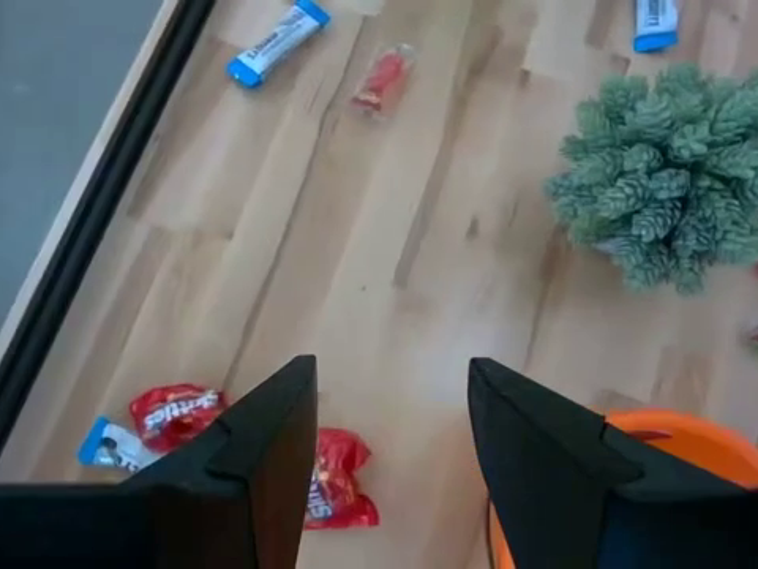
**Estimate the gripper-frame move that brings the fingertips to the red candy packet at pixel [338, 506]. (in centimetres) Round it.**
left 2 cm, down 21 cm, forward 18 cm

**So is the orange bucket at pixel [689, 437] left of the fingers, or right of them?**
right

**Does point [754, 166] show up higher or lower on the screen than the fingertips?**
higher

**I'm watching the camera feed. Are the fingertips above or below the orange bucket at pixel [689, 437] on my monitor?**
above

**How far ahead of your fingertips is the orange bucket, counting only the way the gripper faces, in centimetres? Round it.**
about 13 cm

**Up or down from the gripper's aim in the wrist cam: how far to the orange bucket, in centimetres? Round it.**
down 11 cm

